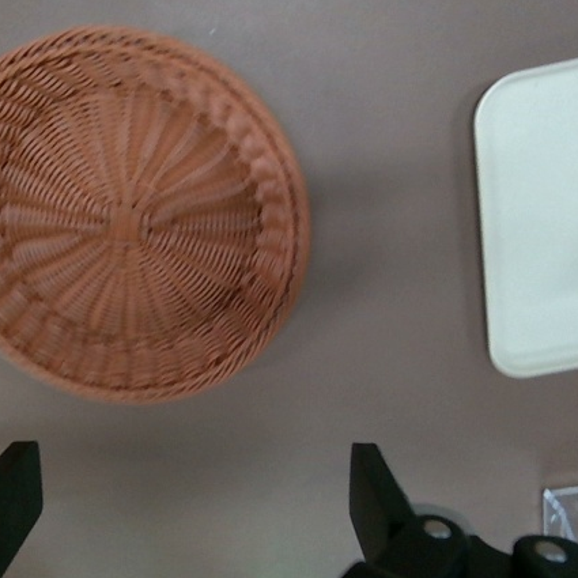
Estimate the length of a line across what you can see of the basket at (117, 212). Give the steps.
Physical span ≈ 28.8 cm
Edge pixels: (119, 29), (119, 400)
Span in pixels = 400 - 29 = 371 px
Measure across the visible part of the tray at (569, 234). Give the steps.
Physical span ≈ 26.8 cm
Edge pixels: (571, 60), (571, 369)
Span in pixels = 369 - 60 = 309 px
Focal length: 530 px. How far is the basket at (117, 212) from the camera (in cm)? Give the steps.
Depth = focal length · physical span / span in pixels = 530 · 28.8 / 371 = 41.1 cm
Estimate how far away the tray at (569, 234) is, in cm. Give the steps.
Depth = focal length · physical span / span in pixels = 530 · 26.8 / 309 = 46.0 cm
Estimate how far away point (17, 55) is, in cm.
36.0
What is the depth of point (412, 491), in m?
0.542
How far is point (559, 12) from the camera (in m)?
0.392
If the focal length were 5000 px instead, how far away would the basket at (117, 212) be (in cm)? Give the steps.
Depth = focal length · physical span / span in pixels = 5000 · 28.8 / 371 = 388.1 cm
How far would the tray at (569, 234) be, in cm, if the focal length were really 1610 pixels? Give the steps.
Depth = focal length · physical span / span in pixels = 1610 · 26.8 / 309 = 139.6 cm
